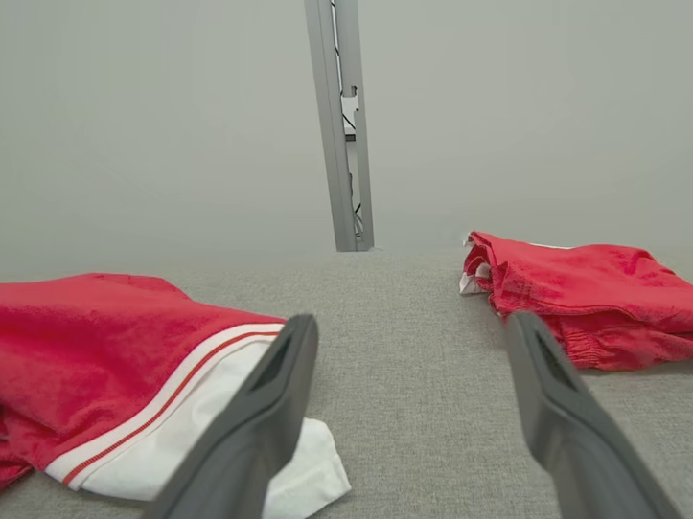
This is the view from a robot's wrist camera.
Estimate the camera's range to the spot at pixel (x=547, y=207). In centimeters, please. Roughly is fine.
The camera is 78 centimeters from the spot at pixel (x=547, y=207).

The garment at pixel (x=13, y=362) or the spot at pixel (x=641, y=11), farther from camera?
The farther one is the spot at pixel (x=641, y=11).

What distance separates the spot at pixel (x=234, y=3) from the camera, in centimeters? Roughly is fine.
That's 71 centimeters.

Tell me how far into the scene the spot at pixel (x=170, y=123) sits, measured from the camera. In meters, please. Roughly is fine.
Looks like 0.79 meters.

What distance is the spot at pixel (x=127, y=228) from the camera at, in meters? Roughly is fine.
0.87 meters or so.

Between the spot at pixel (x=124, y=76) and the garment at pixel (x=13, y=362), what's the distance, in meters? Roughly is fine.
Estimated: 0.62 meters.

